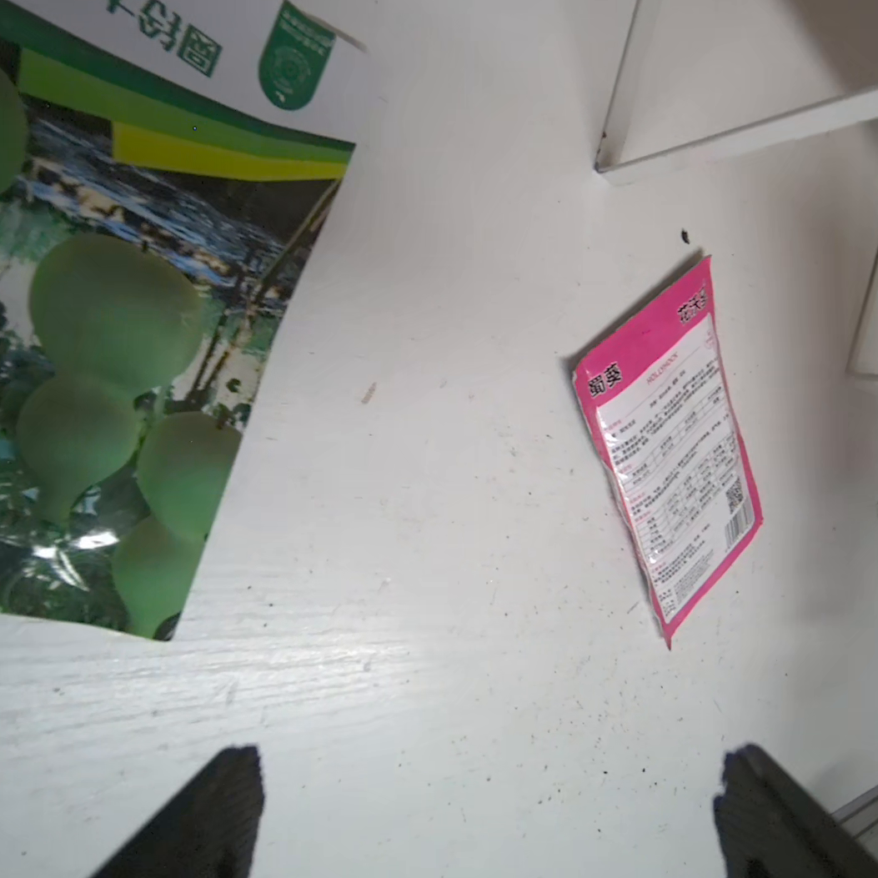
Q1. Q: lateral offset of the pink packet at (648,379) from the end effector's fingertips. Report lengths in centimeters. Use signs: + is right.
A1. 7.7

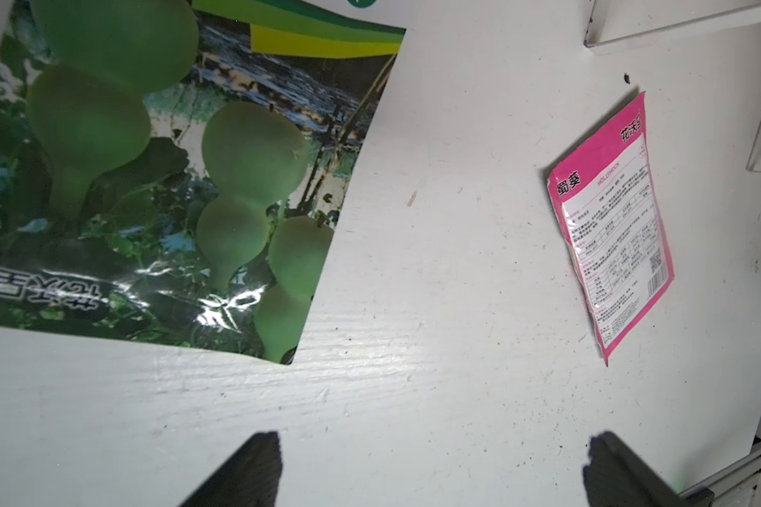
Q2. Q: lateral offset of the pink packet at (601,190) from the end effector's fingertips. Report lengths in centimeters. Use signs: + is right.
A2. 12.0

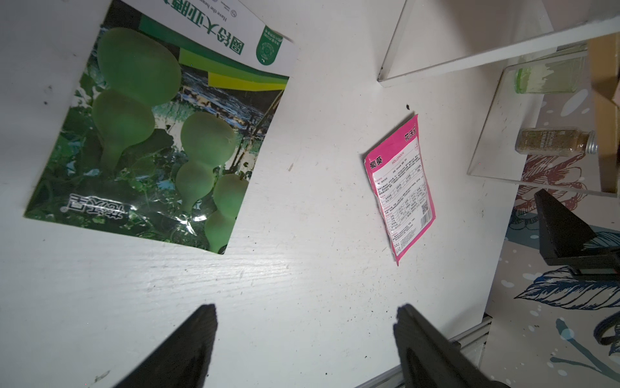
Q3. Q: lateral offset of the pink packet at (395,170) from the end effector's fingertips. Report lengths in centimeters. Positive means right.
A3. 11.7

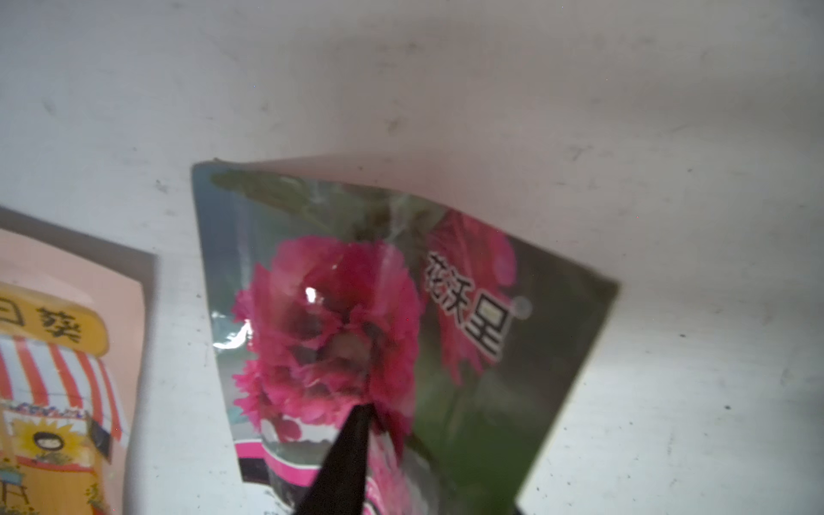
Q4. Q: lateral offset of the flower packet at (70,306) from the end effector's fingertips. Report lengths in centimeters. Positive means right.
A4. -11.4

